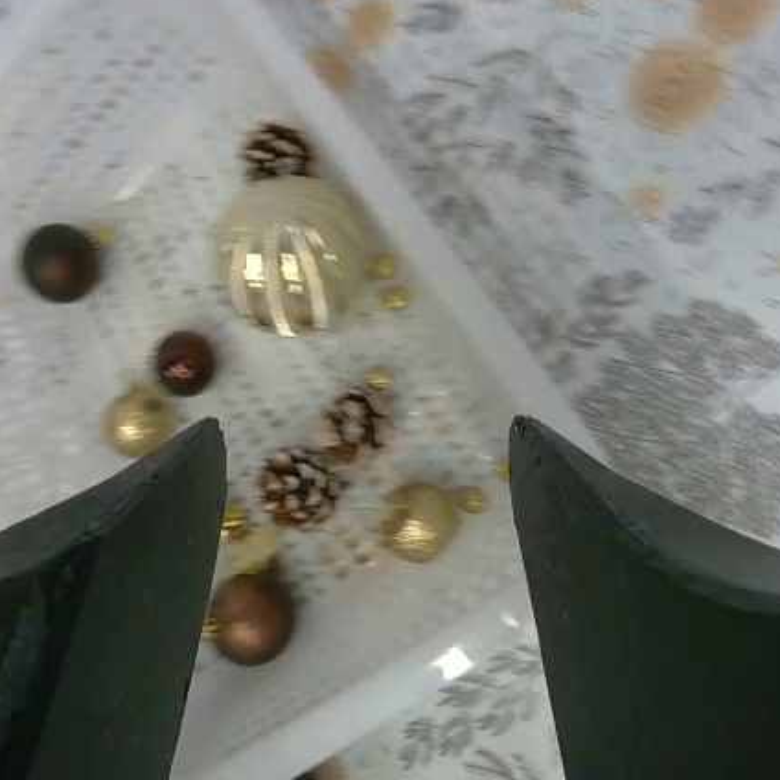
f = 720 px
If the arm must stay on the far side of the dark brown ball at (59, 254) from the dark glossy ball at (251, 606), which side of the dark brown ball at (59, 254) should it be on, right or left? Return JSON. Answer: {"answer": "left"}
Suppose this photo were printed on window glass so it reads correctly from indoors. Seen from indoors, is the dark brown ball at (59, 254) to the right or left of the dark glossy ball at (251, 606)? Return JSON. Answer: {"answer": "left"}
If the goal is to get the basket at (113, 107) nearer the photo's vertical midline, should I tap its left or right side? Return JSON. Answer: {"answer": "left"}
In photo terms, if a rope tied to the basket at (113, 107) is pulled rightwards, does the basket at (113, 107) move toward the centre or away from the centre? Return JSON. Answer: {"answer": "toward the centre"}
